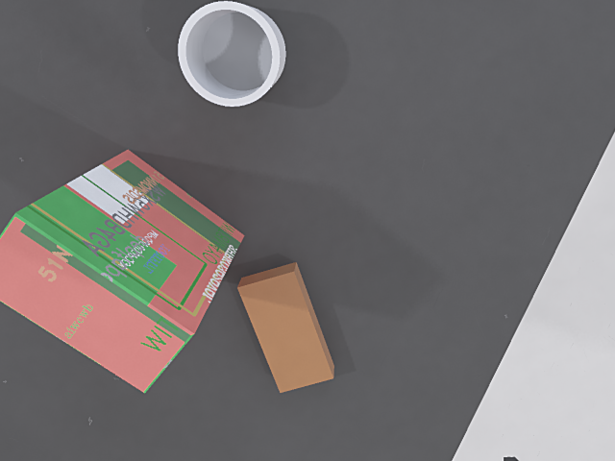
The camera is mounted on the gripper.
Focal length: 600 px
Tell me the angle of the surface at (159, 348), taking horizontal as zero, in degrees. 0
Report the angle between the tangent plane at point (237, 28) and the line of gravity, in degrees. 90
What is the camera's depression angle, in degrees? 70
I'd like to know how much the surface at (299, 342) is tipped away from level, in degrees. 0
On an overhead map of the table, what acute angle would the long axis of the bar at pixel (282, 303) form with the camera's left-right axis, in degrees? 72
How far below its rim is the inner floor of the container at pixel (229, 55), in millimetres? 28
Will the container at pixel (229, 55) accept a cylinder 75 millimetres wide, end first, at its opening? No.
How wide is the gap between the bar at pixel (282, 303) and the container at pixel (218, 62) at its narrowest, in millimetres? 89
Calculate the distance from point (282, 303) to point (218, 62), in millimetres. 124
